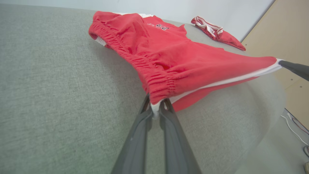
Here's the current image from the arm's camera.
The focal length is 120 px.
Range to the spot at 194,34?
16.4 inches
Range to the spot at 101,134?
4.9 inches
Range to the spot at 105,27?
6.9 inches
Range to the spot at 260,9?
36.7 inches
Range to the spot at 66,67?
6.0 inches
